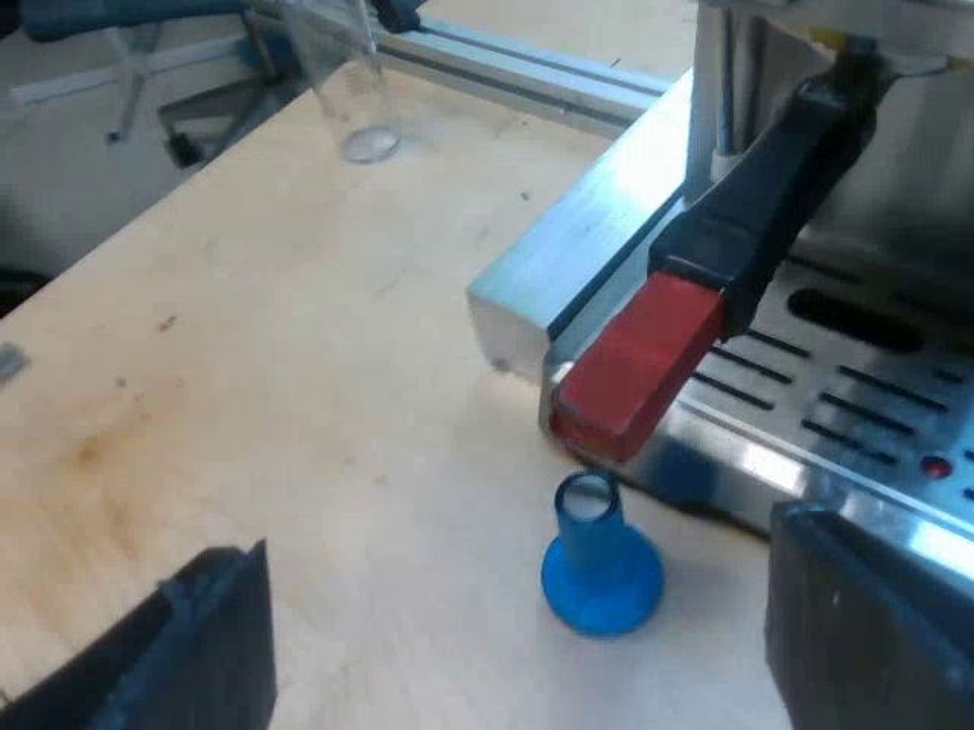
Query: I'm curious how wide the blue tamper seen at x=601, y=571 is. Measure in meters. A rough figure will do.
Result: My estimate is 0.05 m.
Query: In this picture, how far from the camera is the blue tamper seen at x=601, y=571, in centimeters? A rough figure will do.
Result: Its depth is about 35 cm.
